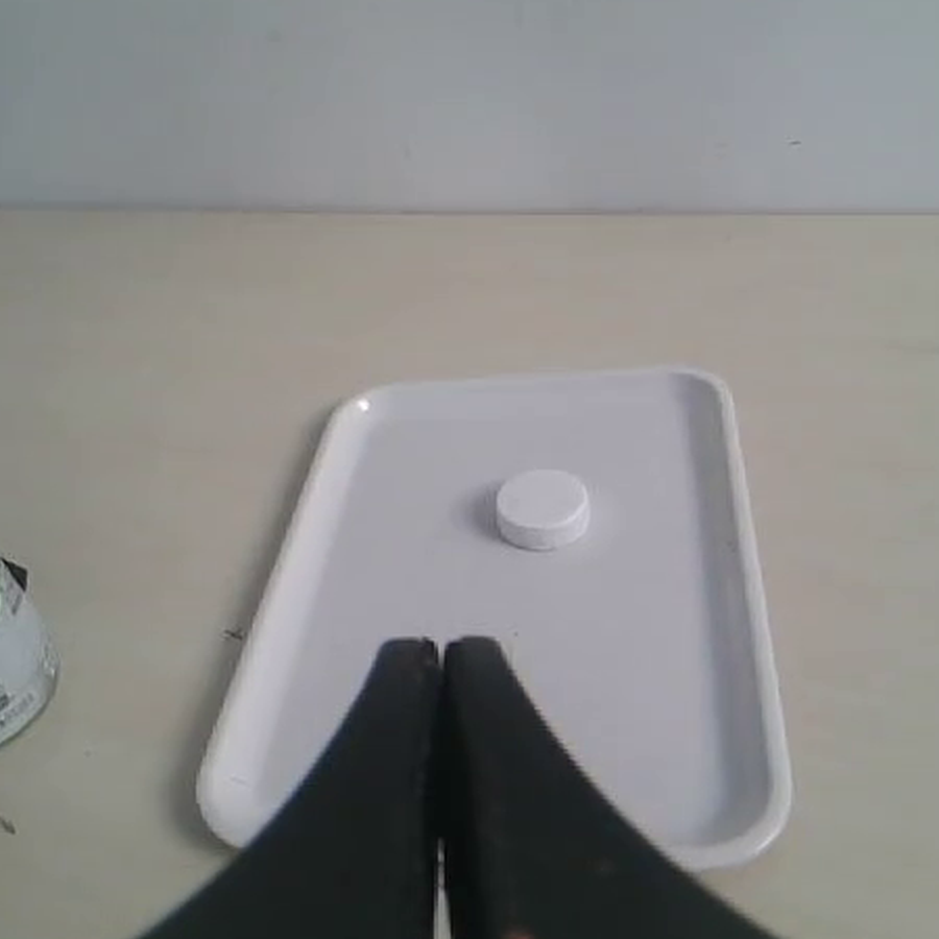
Operator: How wide is the white bottle cap at [543, 510], so I know how far to open the claw?
[A] 3.9 cm
[B] 5.8 cm
Robot: [A] 3.9 cm
Operator: In this picture, how far from the camera is the white tray?
[A] 39.1 cm
[B] 21.7 cm
Robot: [A] 39.1 cm
